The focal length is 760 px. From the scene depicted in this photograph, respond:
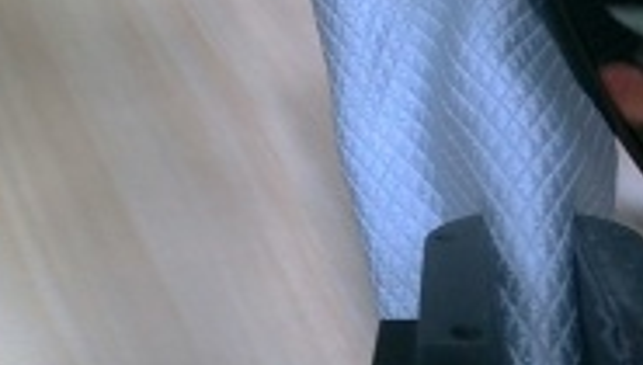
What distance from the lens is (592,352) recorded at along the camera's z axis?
7.8 cm

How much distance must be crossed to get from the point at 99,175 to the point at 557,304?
0.484 ft

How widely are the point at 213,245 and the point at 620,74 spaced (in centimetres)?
11.6

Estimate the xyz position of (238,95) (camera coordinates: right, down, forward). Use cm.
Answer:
(-2.0, -2.2, 20.5)

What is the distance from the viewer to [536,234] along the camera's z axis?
0.088 metres

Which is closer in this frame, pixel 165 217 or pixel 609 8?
pixel 609 8

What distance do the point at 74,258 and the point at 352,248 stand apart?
70 millimetres

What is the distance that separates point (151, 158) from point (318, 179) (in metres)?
0.045

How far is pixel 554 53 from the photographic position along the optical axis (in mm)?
97

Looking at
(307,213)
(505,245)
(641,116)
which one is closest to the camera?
(505,245)

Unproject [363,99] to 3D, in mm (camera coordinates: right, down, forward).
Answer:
(7, -13, 117)

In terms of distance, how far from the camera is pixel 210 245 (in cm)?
19.0

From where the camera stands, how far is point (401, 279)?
11.0 cm

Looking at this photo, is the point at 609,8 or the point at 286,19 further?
the point at 286,19

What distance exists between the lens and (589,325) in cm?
7.9

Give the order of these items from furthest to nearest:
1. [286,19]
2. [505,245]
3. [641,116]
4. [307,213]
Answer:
[286,19] > [307,213] > [641,116] > [505,245]

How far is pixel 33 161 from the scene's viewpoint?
0.699 feet

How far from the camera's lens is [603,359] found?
0.074 metres

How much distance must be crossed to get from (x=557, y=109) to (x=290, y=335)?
99 mm

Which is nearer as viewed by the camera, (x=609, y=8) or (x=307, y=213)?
(x=609, y=8)

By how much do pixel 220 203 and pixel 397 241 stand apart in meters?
0.090

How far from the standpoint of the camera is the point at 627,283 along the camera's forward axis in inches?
3.01

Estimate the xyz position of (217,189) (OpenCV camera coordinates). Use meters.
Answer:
(-0.024, 0.002, 0.195)
